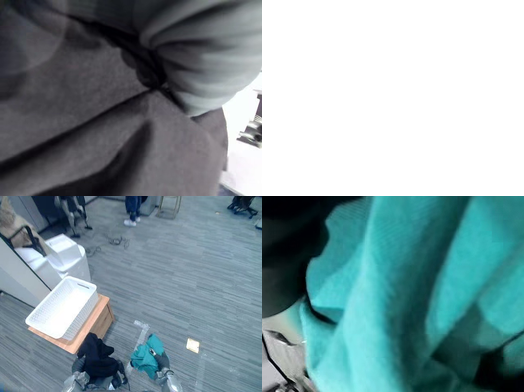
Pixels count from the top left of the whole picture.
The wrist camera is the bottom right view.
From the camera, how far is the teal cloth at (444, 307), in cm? I'd say 8.3 centimeters.
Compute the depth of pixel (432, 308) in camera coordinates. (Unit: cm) Its depth is about 8.4 centimeters.
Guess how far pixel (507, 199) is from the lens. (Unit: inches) Maybe 3.5 inches.
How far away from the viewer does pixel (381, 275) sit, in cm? Somewhere near 7.5 centimeters.
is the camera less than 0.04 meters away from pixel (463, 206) no
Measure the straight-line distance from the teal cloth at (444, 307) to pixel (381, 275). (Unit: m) The distance is about 0.026 meters.
